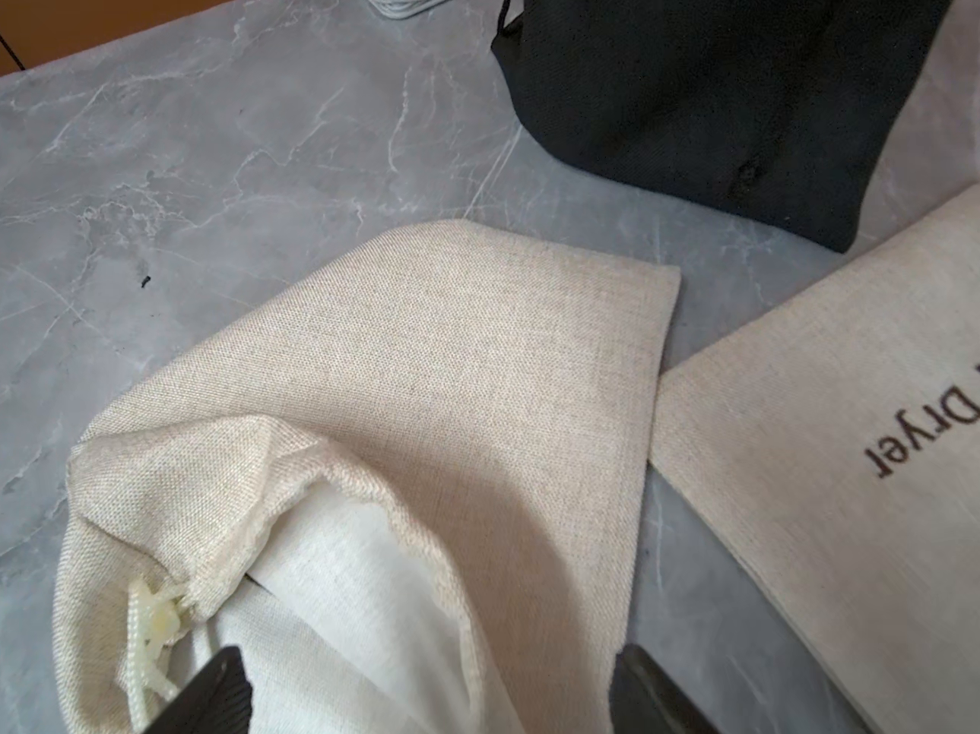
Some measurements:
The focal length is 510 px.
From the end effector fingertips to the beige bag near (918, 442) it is 7.5 in.
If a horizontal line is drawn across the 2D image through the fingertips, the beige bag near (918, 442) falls above it.
